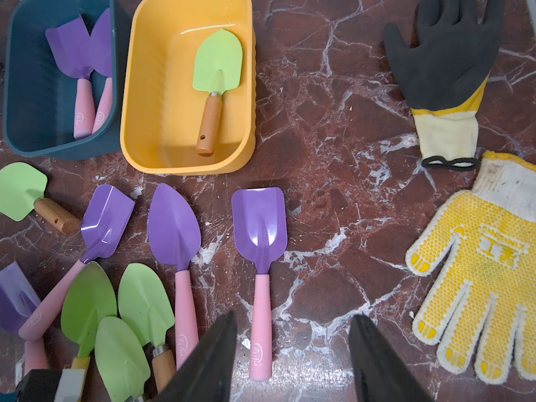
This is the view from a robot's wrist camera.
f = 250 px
(1) With 12 o'clock as straight ahead, which is closer to the direction of the green shovel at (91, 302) for a viewer in front of the camera looking back at it: 9 o'clock or 3 o'clock?
Solution: 3 o'clock.
(2) After turning the printed photo 180 degrees, which side of the yellow glove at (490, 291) is the green shovel on, left or right?
Solution: Right.
(3) To centre the yellow glove in a zoomed-in view, which direction should the view window pan, right or left?
Solution: Right.
